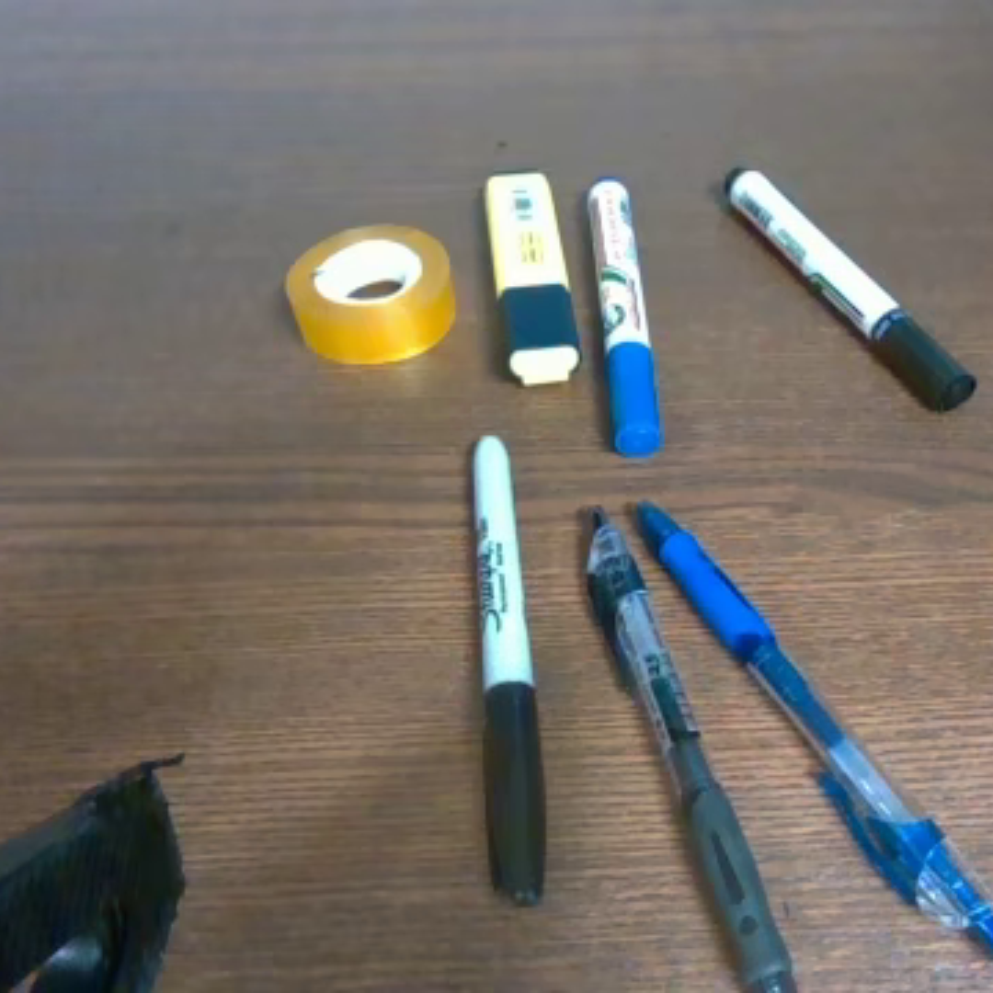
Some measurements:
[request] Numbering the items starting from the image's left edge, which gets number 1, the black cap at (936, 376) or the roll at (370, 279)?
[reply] the roll
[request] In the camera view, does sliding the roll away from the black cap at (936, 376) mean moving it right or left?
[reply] left
